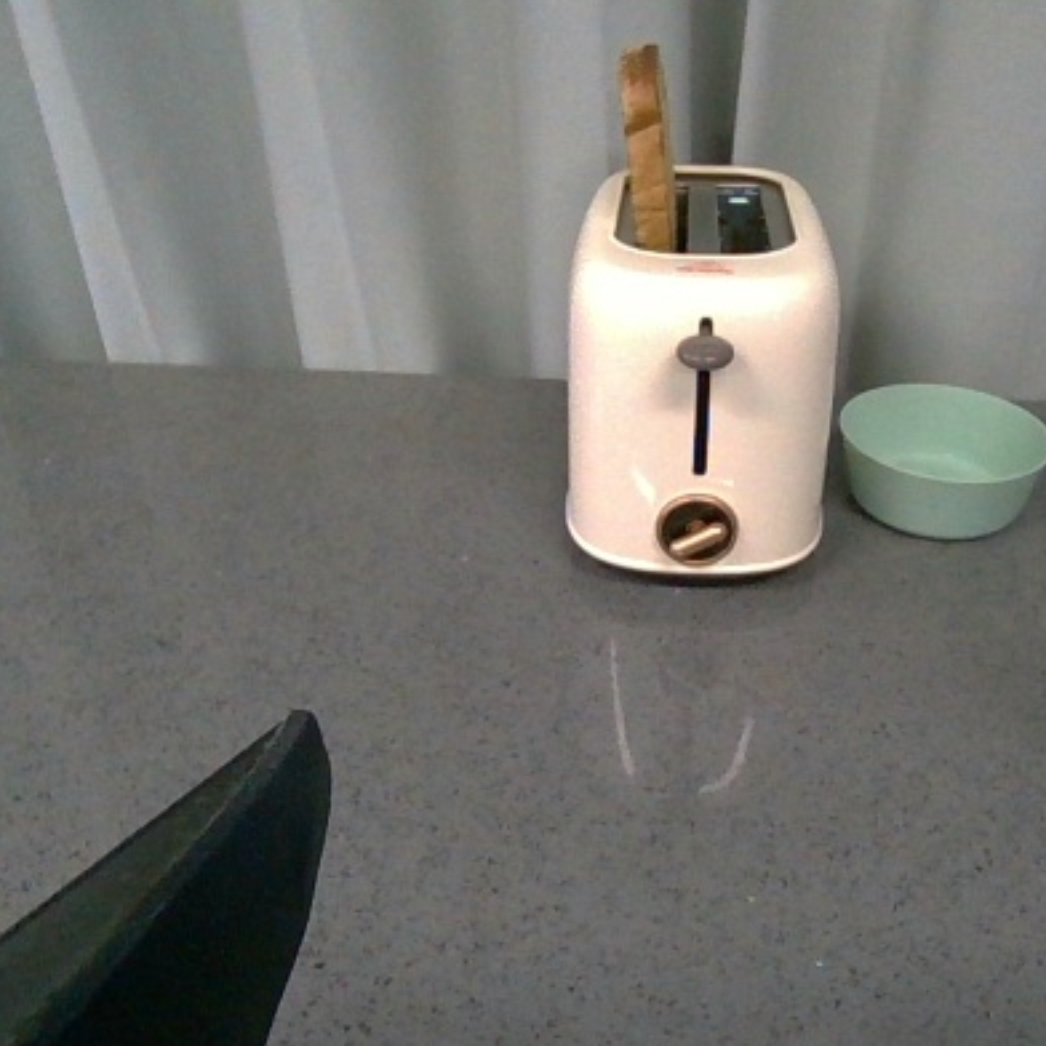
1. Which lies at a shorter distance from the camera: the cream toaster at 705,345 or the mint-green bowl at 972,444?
the cream toaster
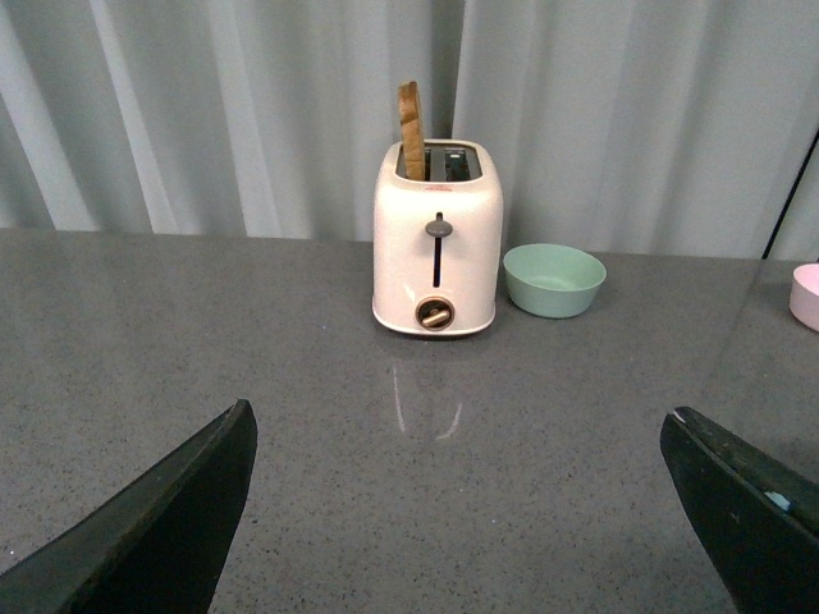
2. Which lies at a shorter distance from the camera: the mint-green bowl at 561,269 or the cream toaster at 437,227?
the cream toaster
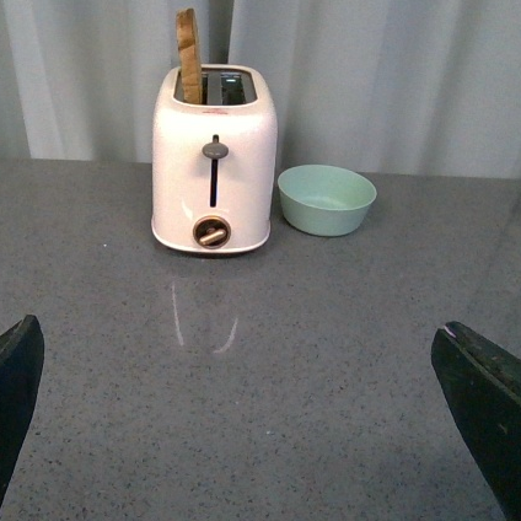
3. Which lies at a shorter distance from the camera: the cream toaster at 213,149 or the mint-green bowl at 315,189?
the cream toaster
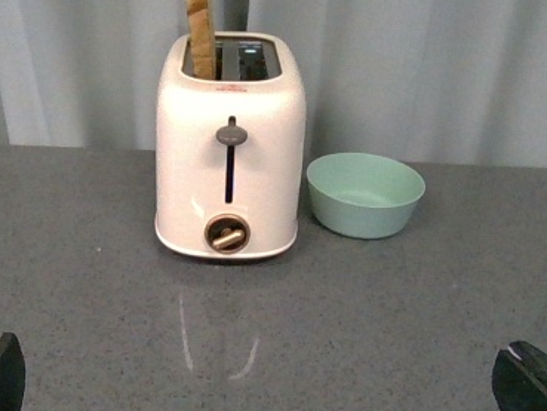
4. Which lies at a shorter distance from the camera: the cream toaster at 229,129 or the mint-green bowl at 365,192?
the cream toaster
